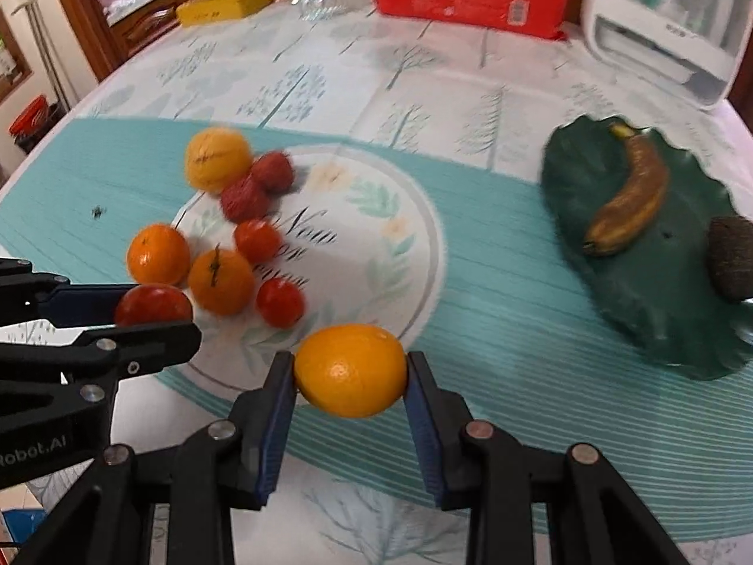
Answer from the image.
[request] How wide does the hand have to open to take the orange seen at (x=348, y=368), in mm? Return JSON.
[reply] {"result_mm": 35}
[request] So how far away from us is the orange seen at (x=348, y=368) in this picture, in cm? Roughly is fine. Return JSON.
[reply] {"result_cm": 10}
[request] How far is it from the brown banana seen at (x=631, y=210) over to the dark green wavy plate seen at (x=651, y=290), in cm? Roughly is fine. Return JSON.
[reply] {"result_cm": 5}
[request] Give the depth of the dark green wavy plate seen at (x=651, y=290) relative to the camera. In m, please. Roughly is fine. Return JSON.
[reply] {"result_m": 0.18}
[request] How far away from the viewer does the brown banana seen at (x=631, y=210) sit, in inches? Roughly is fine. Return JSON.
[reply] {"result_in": 7}
